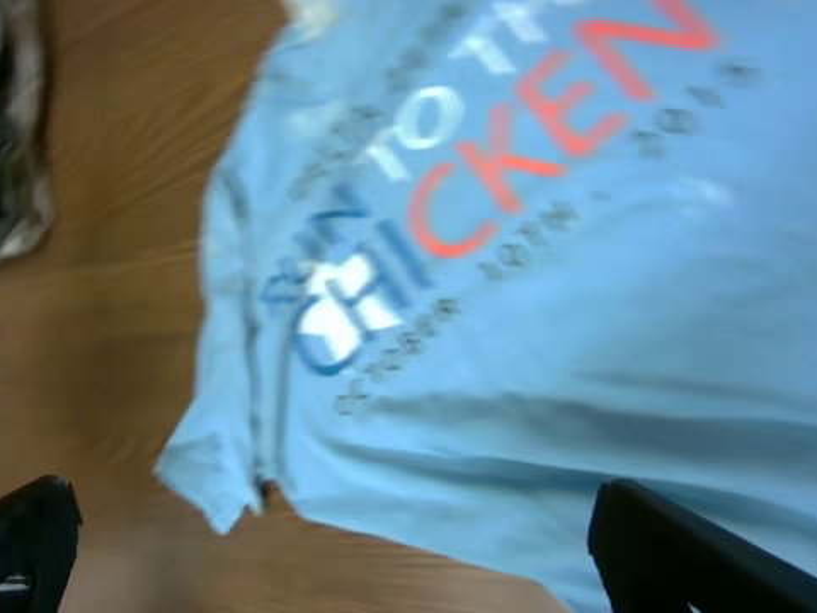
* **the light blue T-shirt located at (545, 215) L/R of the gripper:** right
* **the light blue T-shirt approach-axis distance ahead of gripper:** 9.5 in
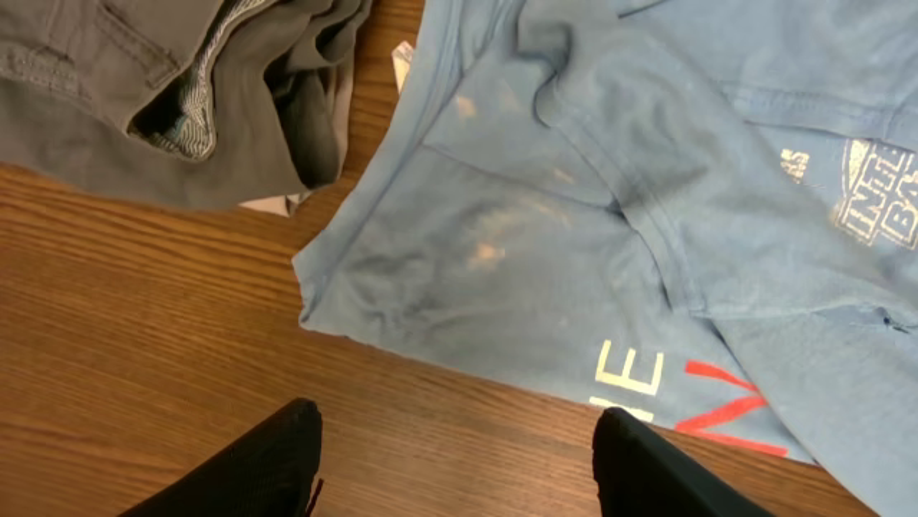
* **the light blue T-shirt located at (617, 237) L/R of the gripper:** right
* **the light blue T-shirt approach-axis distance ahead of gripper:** 5.7 in
